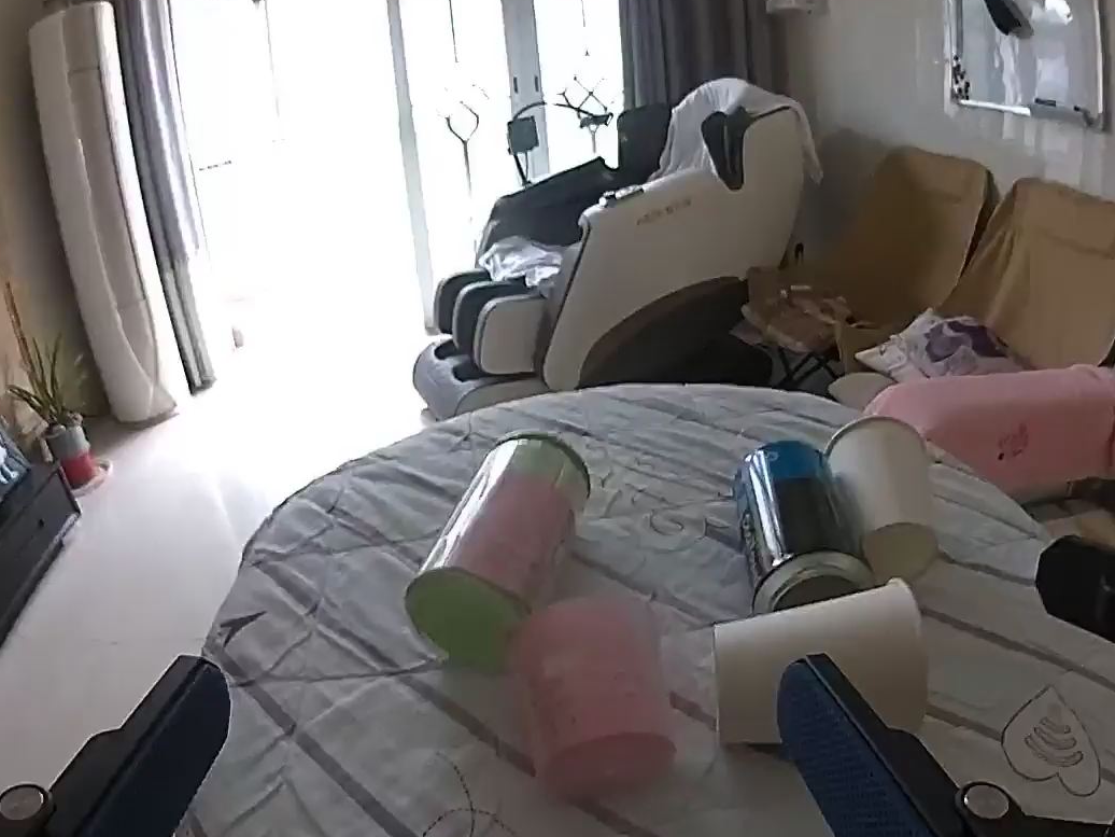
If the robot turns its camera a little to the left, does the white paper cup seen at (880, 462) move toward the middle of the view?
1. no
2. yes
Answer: 1
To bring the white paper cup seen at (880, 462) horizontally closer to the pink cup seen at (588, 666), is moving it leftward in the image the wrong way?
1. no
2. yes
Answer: 1
